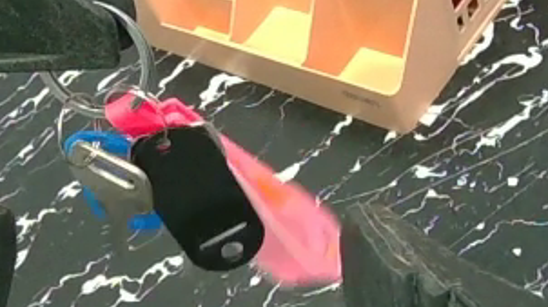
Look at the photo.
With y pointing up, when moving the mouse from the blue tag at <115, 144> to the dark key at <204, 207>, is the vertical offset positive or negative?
negative
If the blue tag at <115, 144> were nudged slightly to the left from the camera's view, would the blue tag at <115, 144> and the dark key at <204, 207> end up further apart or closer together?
further apart
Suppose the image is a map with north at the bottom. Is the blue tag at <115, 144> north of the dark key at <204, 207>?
no
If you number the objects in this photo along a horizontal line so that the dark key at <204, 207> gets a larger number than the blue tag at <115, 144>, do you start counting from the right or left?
left
